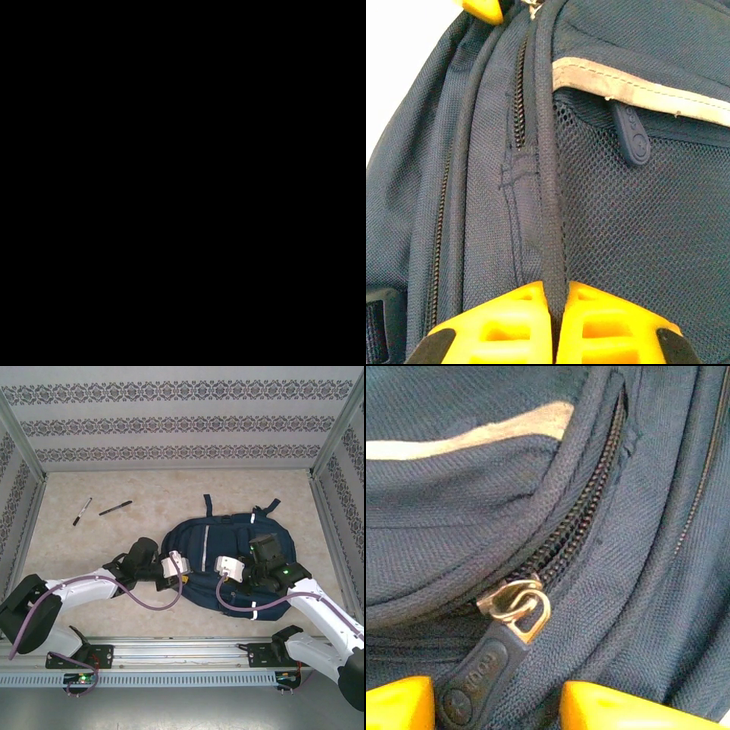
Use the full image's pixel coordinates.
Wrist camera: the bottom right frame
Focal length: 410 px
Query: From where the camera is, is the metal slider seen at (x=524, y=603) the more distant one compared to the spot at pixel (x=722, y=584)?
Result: No.
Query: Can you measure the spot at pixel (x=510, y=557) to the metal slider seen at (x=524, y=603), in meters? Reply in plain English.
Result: A straight line from the spot at pixel (x=510, y=557) to the metal slider seen at (x=524, y=603) would be 0.011 m long.
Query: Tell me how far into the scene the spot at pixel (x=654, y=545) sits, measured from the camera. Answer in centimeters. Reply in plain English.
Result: In this image, the depth of the spot at pixel (x=654, y=545) is roughly 11.4 cm.
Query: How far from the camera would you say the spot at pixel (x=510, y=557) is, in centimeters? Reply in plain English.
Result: The estimated depth of the spot at pixel (x=510, y=557) from the camera is 9.5 cm.
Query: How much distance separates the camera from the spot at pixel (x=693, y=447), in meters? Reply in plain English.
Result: The z-distance from the camera to the spot at pixel (x=693, y=447) is 0.125 m.
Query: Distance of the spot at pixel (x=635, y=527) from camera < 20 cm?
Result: Yes.
